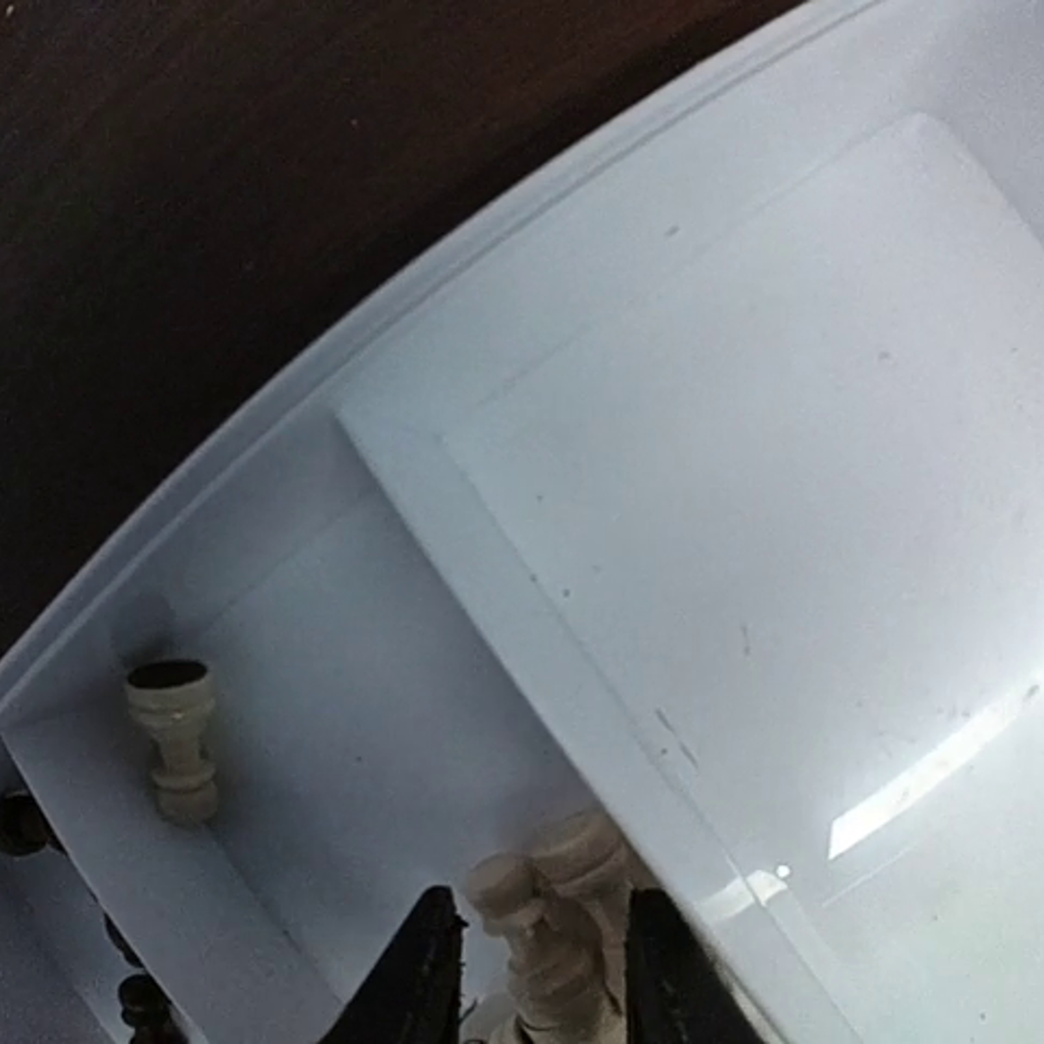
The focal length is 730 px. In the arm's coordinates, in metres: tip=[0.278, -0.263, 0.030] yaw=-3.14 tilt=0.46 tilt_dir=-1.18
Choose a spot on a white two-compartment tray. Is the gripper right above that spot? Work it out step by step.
White two-compartment tray: at (751, 494)
Spot straight below the gripper: (557, 891)
Offset right in the picture: about 0.027 m
Offset up in the picture: about 0.060 m
Picture right, in the arm's axes = (cos(yaw), sin(yaw)) = (cos(-3.14), sin(-3.14)) = (-1.000, -0.002)
Picture up, in the arm's axes = (-sin(yaw), cos(yaw)) = (0.002, -1.000)
Move = offset right * picture right + offset up * picture up = 0.027 * (-1.000, -0.002) + 0.060 * (0.002, -1.000) = (-0.027, -0.060) m
New position = tip + move = (0.278, -0.263) + (-0.027, -0.060) = (0.251, -0.323) m
Distance to move = sqrt((-0.027)^2 + (-0.060)^2) = 0.066 m
Lined up (within 0.02 m)? 0.066 >= 0.02, so no
